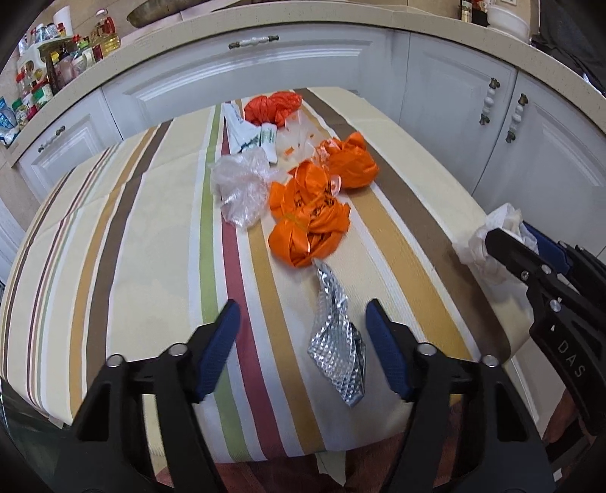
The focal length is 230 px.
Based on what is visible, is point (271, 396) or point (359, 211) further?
point (359, 211)

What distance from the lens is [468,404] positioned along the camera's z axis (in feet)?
0.17

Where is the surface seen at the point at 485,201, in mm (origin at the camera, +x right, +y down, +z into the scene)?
(455, -110, 450)

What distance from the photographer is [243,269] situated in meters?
0.16

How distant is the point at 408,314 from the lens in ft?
0.43

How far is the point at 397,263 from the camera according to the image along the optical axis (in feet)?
0.50

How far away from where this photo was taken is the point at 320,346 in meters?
0.12

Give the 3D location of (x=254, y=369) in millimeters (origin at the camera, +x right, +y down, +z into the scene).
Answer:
(-28, 71, 118)

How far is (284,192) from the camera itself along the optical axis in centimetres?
16.5

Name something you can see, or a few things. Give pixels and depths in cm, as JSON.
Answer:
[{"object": "silver wrapper", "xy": [335, 341], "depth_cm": 11.6}]

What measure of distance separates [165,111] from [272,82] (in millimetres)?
284

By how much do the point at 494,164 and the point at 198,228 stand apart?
0.59 meters

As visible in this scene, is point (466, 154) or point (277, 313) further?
point (466, 154)

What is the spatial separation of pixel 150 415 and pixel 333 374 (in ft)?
0.40

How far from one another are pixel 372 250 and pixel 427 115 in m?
0.60

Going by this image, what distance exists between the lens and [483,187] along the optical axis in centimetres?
44.3

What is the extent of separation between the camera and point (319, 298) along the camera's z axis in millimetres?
138

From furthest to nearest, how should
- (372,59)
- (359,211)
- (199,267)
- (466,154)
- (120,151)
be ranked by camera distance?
1. (372,59)
2. (466,154)
3. (120,151)
4. (359,211)
5. (199,267)
